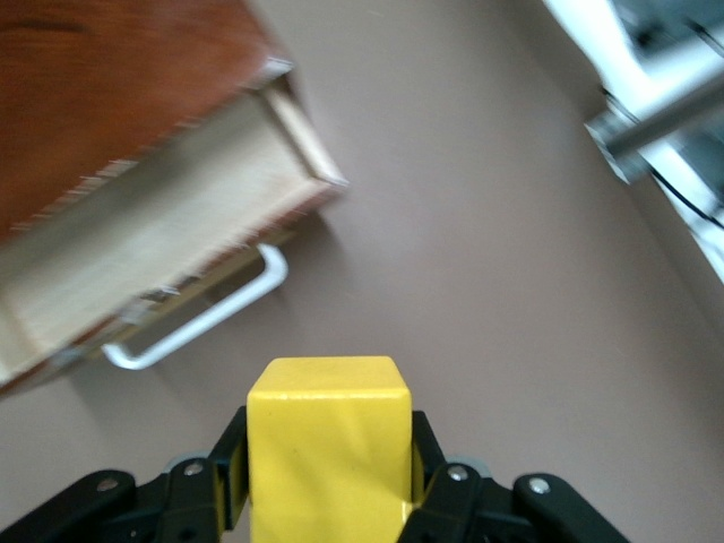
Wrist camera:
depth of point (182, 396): 520 mm
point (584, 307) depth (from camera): 542 mm
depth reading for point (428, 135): 544 mm
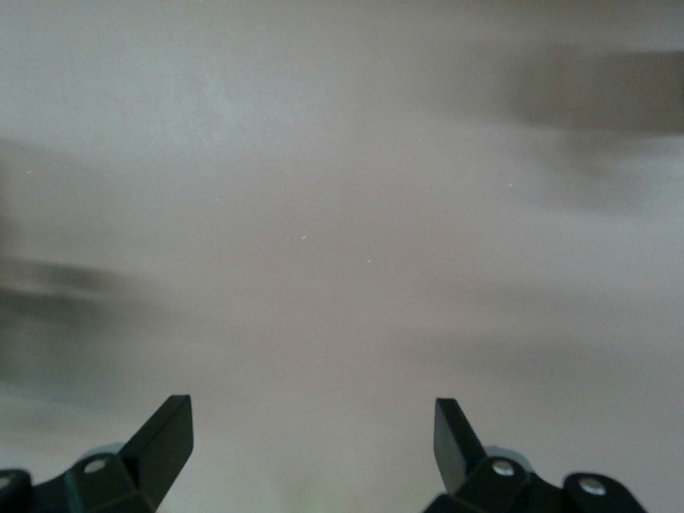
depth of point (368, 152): 544 mm
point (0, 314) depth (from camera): 634 mm
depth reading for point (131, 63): 548 mm
